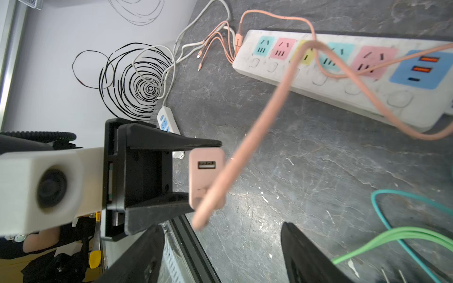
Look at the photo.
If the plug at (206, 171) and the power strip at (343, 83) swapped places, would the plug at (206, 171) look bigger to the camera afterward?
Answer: no
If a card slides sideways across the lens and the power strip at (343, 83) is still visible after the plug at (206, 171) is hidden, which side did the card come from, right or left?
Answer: left
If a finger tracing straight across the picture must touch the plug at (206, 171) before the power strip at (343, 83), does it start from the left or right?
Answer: left
